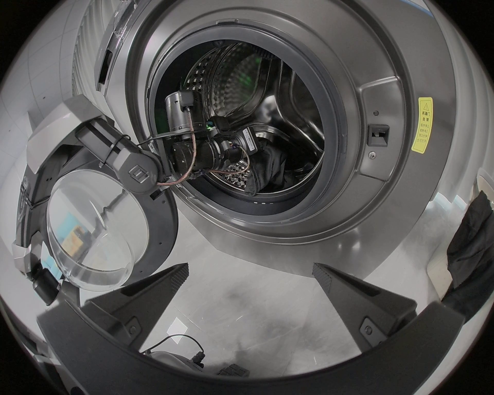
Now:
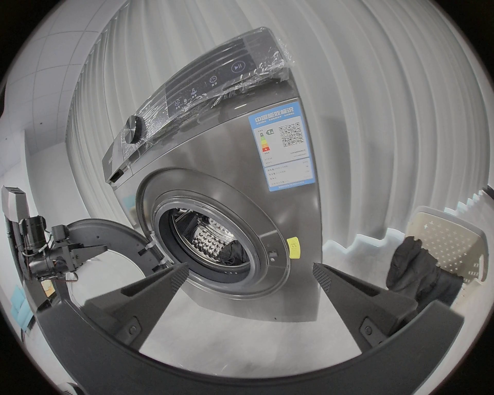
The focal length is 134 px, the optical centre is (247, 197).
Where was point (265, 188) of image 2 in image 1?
out of view
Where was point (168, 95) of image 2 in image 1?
out of view
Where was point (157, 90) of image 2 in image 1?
out of view
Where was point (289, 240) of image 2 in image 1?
[421, 101]
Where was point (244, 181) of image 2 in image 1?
out of view
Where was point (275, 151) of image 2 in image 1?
out of view
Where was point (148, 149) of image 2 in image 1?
out of view
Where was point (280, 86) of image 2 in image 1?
out of view
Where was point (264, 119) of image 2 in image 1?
out of view
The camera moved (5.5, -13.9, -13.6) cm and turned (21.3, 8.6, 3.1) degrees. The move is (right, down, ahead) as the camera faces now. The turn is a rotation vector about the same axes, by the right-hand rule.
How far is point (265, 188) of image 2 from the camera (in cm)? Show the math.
In image 1: out of view, so can't triangulate
Estimated depth ≈ 19.5 cm
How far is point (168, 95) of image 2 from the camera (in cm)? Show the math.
In image 1: out of view, so can't triangulate
Estimated depth ≈ 16.4 cm
